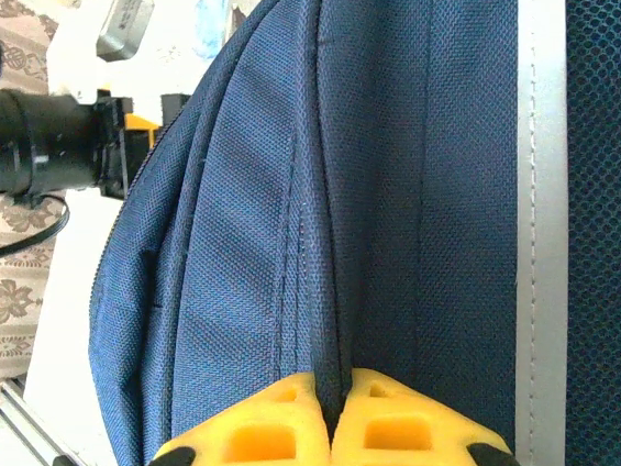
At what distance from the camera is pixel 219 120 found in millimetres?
115

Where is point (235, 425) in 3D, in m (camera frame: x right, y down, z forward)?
(-0.012, 0.031, 0.069)

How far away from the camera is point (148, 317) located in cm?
12.3

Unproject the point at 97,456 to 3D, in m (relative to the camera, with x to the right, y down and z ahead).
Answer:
(-0.242, 0.254, 0.491)

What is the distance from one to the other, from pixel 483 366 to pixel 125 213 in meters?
0.103

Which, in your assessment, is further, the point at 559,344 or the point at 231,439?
the point at 559,344

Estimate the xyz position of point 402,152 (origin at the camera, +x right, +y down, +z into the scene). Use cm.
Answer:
(2.2, -1.9, 10.2)

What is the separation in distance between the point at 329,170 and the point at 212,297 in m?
0.045

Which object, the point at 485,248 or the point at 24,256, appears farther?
the point at 24,256

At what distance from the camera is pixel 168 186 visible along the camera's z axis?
120mm

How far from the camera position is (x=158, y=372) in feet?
0.380

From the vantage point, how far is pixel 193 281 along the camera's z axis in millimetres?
111

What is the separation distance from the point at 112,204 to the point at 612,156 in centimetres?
54.6

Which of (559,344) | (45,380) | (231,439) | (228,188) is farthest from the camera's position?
(45,380)

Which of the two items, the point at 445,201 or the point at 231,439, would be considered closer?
the point at 231,439

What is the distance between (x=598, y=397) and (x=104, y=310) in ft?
0.415

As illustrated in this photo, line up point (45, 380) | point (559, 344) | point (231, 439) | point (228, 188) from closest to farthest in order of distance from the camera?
point (231, 439) < point (559, 344) < point (228, 188) < point (45, 380)

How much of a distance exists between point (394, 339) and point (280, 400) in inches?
1.27

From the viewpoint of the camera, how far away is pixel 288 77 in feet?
0.353

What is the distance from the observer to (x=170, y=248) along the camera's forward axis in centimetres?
11.7

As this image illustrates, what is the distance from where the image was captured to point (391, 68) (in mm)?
103

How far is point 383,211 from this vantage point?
0.100m
